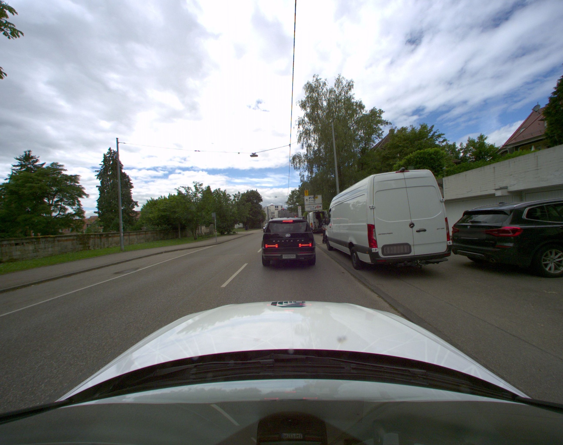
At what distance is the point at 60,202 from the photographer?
142 feet

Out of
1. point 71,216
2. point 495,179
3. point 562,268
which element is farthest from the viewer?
point 71,216

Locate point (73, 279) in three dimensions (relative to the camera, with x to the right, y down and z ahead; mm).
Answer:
(-7788, 2102, 7730)

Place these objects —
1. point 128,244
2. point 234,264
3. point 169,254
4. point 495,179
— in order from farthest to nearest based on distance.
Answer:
point 128,244
point 169,254
point 495,179
point 234,264

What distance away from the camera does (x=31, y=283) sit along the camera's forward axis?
7.07 m

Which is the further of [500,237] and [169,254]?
[169,254]

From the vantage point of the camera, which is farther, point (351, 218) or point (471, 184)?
point (471, 184)

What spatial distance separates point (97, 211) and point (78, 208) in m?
2.91

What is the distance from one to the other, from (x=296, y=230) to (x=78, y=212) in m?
54.7

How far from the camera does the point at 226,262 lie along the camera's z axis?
8354 millimetres

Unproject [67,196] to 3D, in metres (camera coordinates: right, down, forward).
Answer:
(-39.60, -4.38, 38.33)

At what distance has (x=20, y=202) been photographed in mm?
35212

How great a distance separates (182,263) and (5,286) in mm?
5129

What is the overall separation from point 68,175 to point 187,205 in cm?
3634

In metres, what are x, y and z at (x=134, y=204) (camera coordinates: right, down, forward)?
(-35.15, -3.80, 49.16)

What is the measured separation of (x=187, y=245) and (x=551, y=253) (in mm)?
20472

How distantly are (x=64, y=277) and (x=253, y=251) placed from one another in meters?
7.59

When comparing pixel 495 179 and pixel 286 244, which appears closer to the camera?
pixel 286 244

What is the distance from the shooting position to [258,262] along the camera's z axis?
26.7ft

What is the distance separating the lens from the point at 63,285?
6.79 m

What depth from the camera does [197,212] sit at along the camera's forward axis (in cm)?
2335

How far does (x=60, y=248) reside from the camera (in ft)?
46.4

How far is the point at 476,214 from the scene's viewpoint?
5786mm
